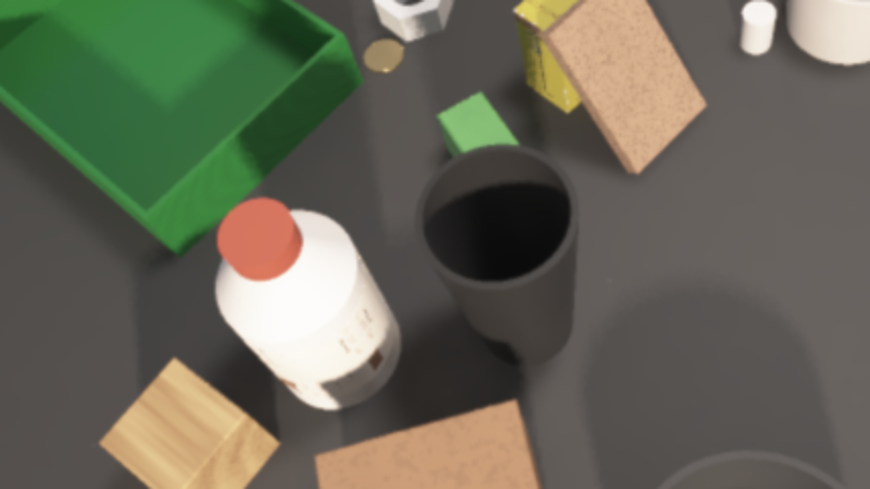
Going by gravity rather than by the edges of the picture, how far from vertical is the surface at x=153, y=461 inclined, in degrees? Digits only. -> 90
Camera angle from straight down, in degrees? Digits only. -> 29
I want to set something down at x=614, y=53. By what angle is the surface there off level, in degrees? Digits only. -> 53
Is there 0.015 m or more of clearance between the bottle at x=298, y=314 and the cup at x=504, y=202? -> Yes.
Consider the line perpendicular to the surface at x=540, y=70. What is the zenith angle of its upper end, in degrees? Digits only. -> 90
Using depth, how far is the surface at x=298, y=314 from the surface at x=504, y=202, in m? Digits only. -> 0.101
